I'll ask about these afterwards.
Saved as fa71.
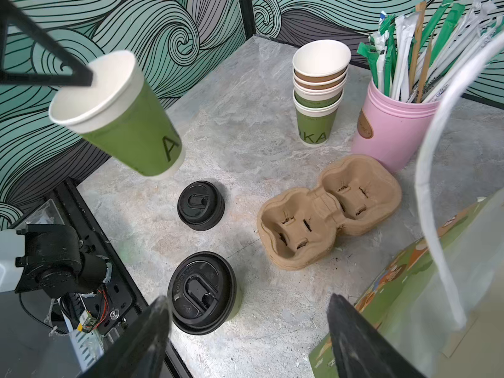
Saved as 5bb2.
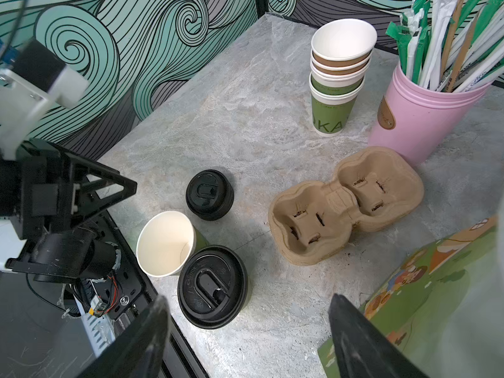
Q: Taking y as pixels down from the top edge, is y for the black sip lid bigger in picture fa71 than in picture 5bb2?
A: Yes
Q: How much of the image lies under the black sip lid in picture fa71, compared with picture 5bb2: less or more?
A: Less
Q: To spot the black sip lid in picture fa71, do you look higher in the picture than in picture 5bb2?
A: No
